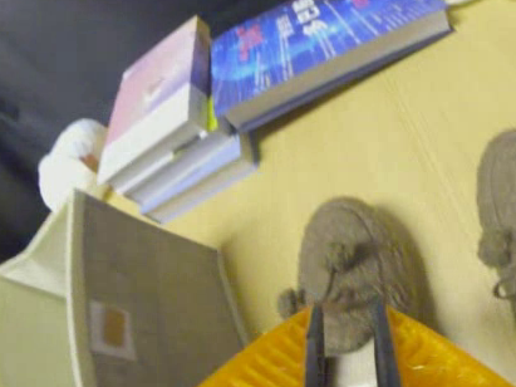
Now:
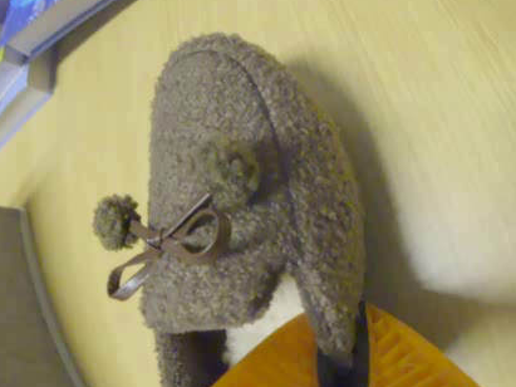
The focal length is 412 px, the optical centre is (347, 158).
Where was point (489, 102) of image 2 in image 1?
out of view
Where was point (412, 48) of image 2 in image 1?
out of view
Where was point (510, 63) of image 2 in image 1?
out of view
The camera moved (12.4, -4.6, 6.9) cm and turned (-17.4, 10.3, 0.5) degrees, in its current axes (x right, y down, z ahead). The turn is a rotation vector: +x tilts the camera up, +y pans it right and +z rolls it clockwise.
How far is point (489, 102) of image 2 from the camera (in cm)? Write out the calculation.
In image 1: out of view, so can't triangulate
Depth ≈ 18.6 cm
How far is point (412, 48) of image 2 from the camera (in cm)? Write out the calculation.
In image 1: out of view, so can't triangulate
Depth ≈ 20.8 cm
